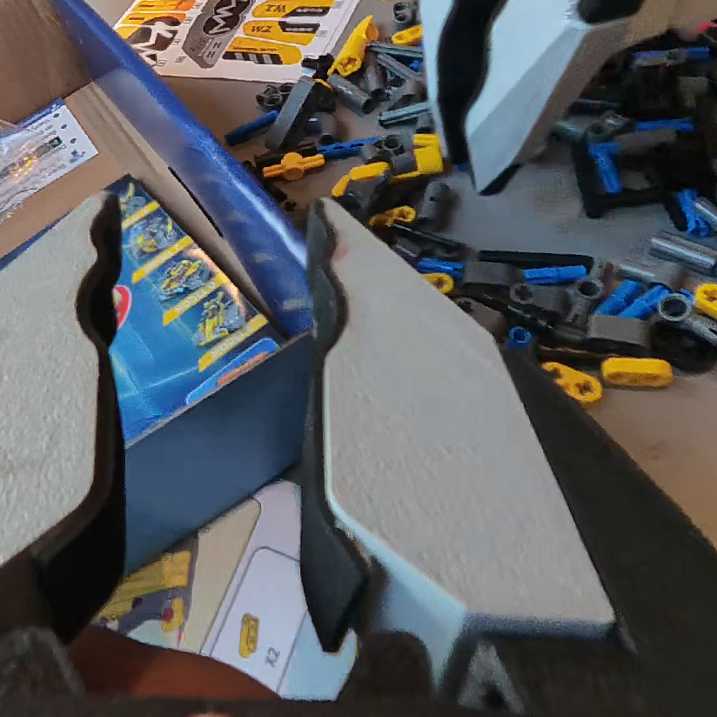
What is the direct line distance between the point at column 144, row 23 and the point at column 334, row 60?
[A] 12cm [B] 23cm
[A]
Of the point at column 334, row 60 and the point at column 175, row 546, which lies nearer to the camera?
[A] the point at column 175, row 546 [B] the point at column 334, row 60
[A]
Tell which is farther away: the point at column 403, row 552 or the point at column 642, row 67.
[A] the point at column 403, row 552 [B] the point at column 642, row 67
[B]
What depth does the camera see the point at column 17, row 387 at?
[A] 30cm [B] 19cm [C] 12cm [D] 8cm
[D]
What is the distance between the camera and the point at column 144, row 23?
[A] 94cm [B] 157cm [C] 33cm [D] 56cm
[C]
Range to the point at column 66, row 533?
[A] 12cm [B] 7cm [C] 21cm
[B]
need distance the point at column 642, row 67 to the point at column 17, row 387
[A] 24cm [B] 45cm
[A]
